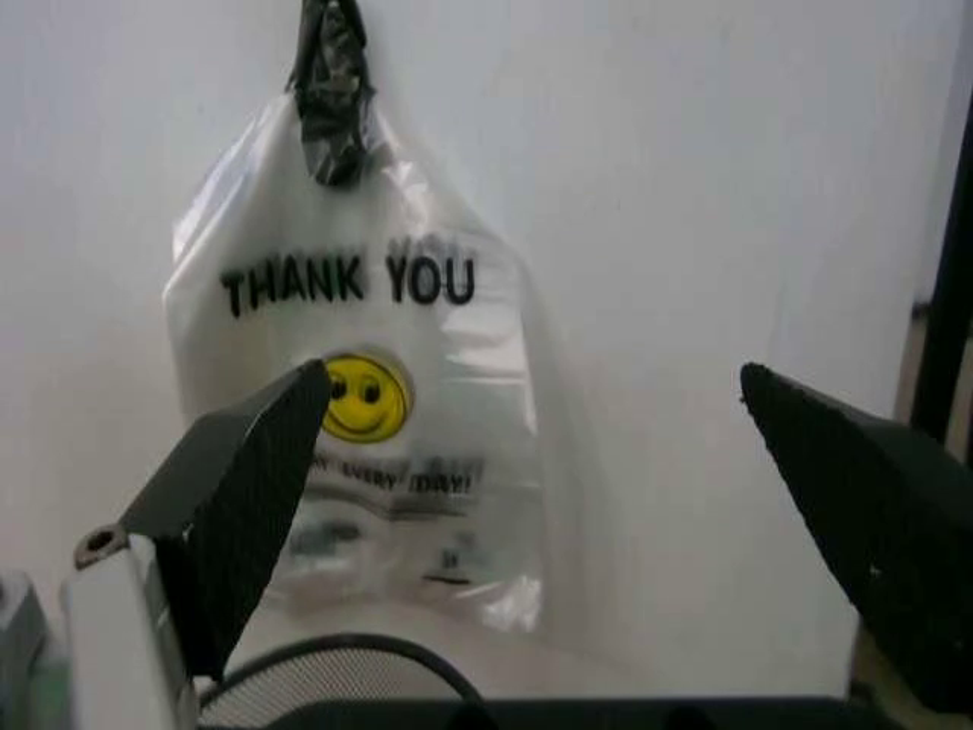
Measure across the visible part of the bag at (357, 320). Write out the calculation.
True size ≈ 29.0 cm
Edge pixels: (171, 340), (522, 303)
Apparent size = sqrt((522 - 171)^2 + (340 - 303)^2) = 353 px
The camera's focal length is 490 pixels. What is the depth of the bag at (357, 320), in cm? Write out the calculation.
Distance from the camera = focal length * true size / apparent size = 490 * 29.0 / 353 = 40.3 cm
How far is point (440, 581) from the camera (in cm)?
46.2
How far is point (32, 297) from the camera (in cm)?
47.5
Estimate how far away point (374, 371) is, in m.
0.443
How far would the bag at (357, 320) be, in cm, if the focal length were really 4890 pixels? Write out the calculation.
Distance from the camera = focal length * true size / apparent size = 4890 * 29.0 / 353 = 401.7 cm
